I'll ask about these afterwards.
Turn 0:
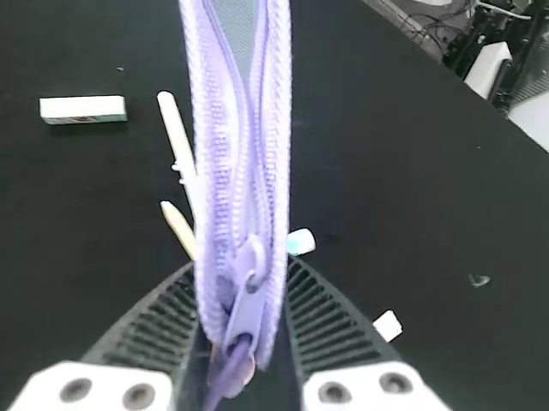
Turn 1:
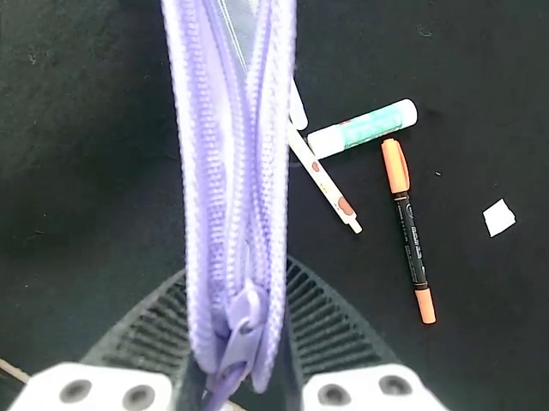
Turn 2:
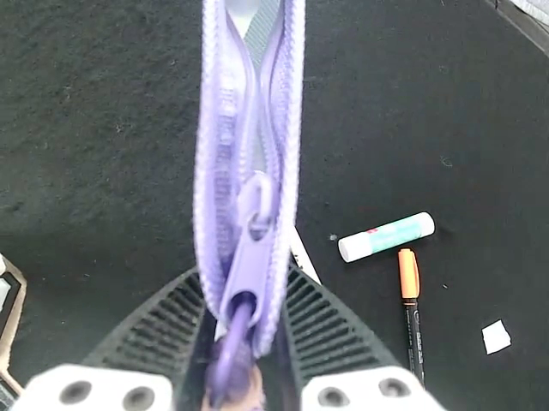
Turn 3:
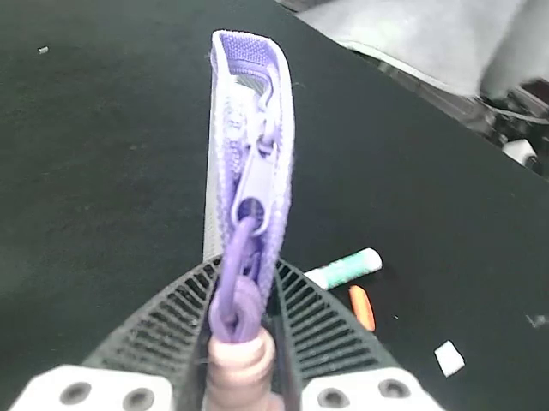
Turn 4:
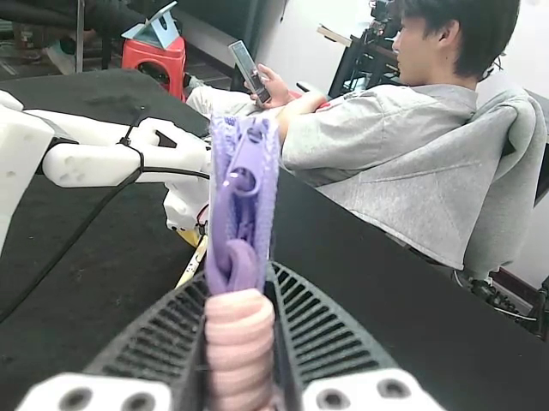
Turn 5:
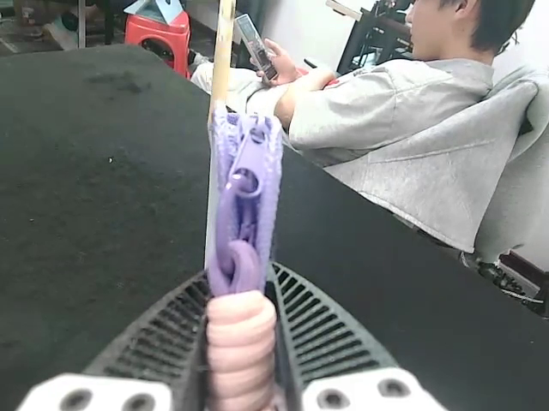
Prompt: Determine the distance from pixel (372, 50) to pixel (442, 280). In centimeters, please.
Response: 86.6 centimeters

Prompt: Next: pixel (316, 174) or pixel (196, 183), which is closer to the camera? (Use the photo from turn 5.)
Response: Pixel (196, 183)

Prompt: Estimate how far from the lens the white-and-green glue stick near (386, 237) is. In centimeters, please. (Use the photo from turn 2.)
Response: 32.2 centimeters

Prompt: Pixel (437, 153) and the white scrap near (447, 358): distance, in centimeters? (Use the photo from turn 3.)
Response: 22.5 centimeters

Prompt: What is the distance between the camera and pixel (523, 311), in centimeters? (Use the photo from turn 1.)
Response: 30.1 centimeters

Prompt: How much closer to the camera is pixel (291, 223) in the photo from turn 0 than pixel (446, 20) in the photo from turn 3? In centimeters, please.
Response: 18.4 centimeters

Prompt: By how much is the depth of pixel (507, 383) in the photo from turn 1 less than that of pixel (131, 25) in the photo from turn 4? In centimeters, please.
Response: 165.6 centimeters

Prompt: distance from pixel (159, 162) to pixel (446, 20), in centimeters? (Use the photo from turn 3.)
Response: 43.8 centimeters

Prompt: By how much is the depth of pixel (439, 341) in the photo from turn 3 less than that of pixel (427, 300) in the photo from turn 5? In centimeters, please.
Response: 9.6 centimeters

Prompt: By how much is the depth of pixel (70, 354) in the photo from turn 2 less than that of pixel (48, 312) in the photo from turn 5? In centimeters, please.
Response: 5.5 centimeters

